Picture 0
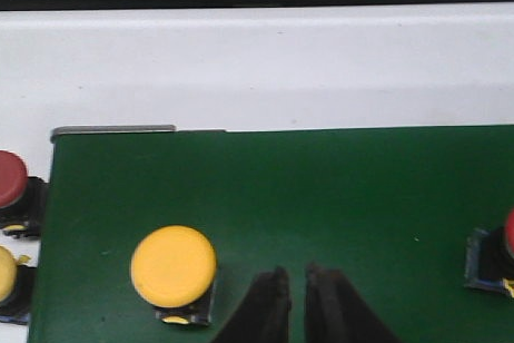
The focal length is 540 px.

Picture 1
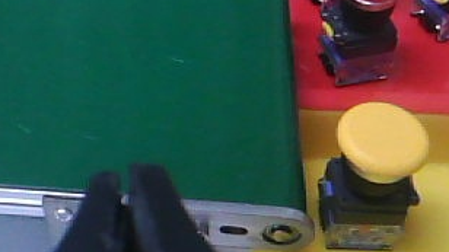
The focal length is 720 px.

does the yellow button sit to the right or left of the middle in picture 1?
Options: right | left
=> right
